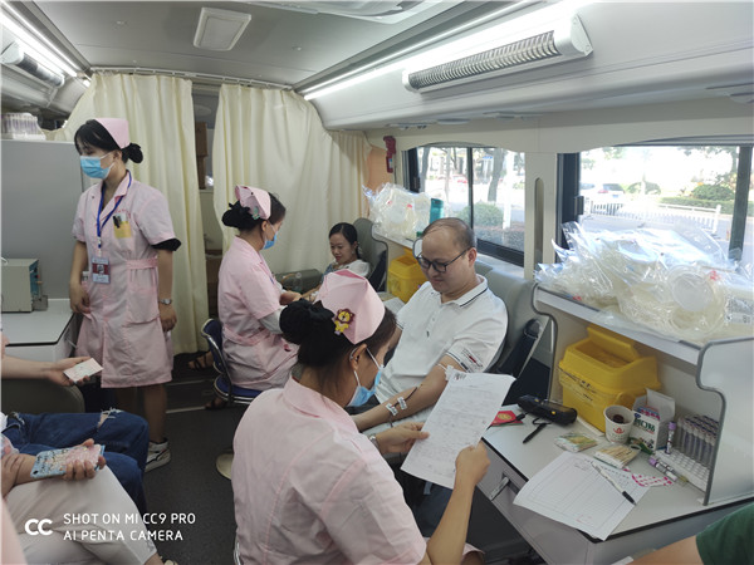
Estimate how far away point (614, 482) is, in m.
1.238
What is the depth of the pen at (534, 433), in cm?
145.7
